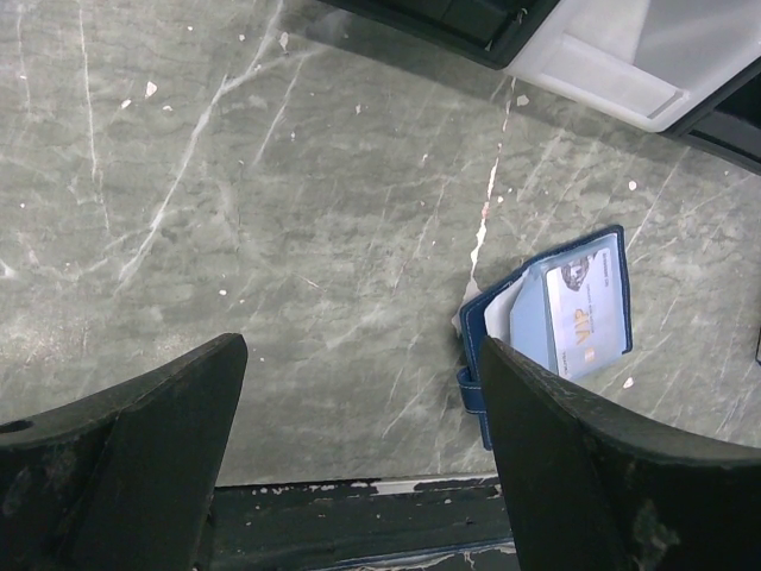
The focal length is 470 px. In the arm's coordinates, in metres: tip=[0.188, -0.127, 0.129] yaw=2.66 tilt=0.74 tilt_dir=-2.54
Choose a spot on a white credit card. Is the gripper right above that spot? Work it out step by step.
White credit card: at (583, 292)
Going straight down, the gripper lands at: (299, 276)
Gap right in the picture ≈ 0.191 m
Gap up in the picture ≈ -0.023 m
Picture right, in the arm's axes = (cos(yaw), sin(yaw)) = (cos(2.66), sin(2.66)) = (-0.886, 0.463)
Picture up, in the arm's axes = (-sin(yaw), cos(yaw)) = (-0.463, -0.886)
Move = gap right × picture right + gap up × picture up = 0.191 × (-0.886, 0.463) + (-0.023) × (-0.463, -0.886) = (-0.159, 0.109) m
Goal = tip + move = (0.188, -0.127) + (-0.159, 0.109) = (0.029, -0.018) m
Distance to move = √((-0.159)² + 0.109²) = 0.193 m
Lined up (within 0.02 m)? 0.193 ≥ 0.02, so no
